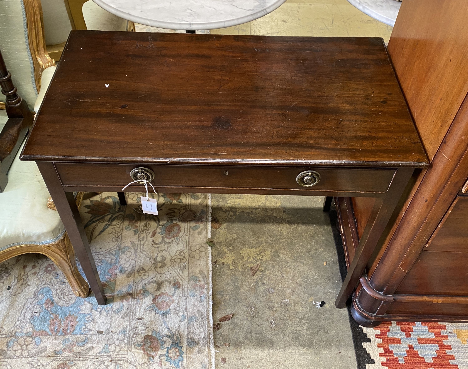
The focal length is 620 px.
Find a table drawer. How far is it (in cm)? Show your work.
Position in the image: (225, 177)
Opposite edges: (59, 174), (389, 179)
Size in pixels = √((389 - 59)² + (179 - 174)²) = 330 px
True size ≈ 72.7 cm
Distance from the camera = focal length × true size / size in pixels = 620 × 72.7 / 330 = 136.6 cm
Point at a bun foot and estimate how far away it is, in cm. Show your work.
Position in the image: (363, 319)
Opposite edges: (351, 312), (376, 326)
Size in pixels = √((376 - 351)² + (326 - 312)²) = 29 px
True size ≈ 8.0 cm
Distance from the camera = focal length × true size / size in pixels = 620 × 8.0 / 29 = 171.0 cm
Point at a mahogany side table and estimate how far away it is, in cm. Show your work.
Position in the image: (226, 123)
Opposite edges: (38, 118), (414, 129)
Size in pixels = √((414 - 38)² + (129 - 118)²) = 376 px
True size ≈ 84.9 cm
Distance from the camera = focal length × true size / size in pixels = 620 × 84.9 / 376 = 140.0 cm
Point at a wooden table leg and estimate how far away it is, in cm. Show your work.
Position in the image: (73, 226)
Opposite edges: (45, 161), (105, 303)
Size in pixels = √((105 - 45)² + (303 - 161)²) = 154 px
True size ≈ 37.0 cm
Distance from the camera = focal length × true size / size in pixels = 620 × 37.0 / 154 = 149.0 cm
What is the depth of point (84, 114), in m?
1.382
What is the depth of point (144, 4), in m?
1.715
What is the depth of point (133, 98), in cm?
142.4
